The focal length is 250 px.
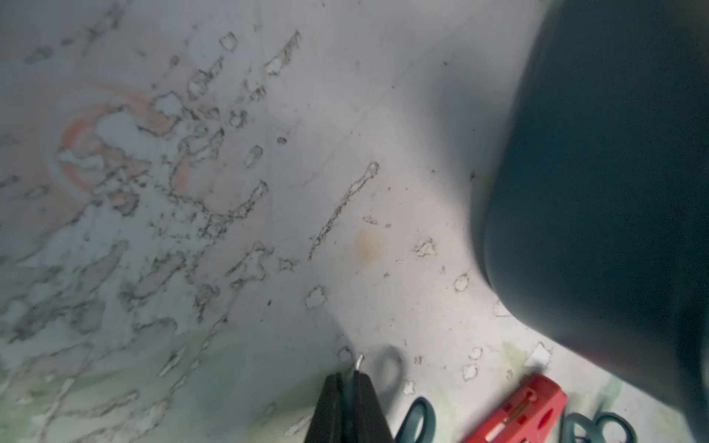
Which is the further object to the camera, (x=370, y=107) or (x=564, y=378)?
(x=564, y=378)

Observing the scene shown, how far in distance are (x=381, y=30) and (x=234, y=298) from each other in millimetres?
99

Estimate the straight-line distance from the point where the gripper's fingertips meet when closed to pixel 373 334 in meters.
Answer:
0.017

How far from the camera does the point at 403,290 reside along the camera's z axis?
0.099 metres

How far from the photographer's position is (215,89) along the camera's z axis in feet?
0.246

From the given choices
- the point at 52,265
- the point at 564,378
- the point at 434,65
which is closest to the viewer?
the point at 52,265

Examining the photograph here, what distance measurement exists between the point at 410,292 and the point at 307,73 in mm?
83

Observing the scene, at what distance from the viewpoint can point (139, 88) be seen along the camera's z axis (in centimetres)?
7.0

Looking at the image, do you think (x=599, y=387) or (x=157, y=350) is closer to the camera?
(x=157, y=350)

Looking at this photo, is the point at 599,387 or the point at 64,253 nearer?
the point at 64,253

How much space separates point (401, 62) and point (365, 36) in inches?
0.58

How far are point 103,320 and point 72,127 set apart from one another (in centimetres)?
5.2

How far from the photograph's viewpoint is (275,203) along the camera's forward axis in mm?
83

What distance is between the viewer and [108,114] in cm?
6.9

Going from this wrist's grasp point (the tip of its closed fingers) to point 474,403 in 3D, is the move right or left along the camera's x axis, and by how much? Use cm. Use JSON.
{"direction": "right", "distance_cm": 6.0}

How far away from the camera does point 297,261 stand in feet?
0.286

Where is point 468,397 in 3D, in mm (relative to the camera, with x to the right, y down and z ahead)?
(56, 70, 114)

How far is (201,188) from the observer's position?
77 mm

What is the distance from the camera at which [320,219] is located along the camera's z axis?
88mm

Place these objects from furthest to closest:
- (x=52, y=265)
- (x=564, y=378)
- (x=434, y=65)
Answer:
(x=564, y=378) > (x=434, y=65) > (x=52, y=265)

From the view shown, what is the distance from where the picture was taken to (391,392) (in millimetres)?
103

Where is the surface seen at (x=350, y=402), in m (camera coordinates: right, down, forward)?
(0.001, 0.057, 0.090)

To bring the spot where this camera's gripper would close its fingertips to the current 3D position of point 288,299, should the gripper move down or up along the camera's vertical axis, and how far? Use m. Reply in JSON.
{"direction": "up", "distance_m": 0.029}

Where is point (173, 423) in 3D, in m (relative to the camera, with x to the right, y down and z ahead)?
(-0.058, 0.059, 0.082)

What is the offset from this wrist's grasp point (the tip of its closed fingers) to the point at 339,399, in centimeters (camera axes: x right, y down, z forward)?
(-0.3, -0.1, -1.5)

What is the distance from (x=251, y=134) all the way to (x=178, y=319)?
6.0 centimetres

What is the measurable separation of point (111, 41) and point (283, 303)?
0.085 metres
